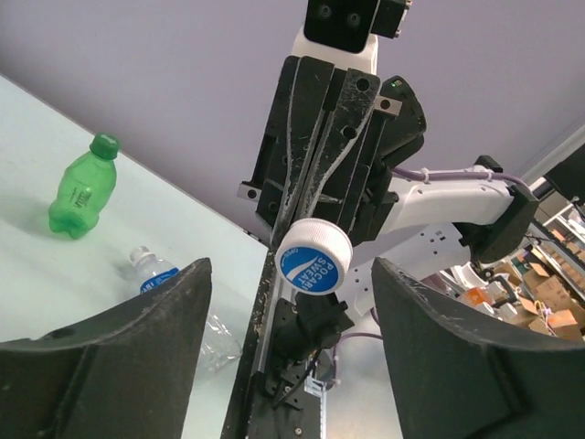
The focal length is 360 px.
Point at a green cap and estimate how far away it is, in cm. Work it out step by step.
Pixel: (104, 145)
Endpoints: (100, 156), (111, 135)
Span in the image = sqrt((111 - 100)**2 + (156 - 135)**2) = 24 px
True span ~ 3.0 cm
Distance = focal length * true span / span in the image = 360 * 3.0 / 24 = 45.0 cm
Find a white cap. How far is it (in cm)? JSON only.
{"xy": [315, 251], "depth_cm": 15.0}
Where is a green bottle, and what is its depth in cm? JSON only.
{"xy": [88, 183], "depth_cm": 44.6}
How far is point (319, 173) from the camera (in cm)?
18.2
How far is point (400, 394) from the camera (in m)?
0.106
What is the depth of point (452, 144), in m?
0.727
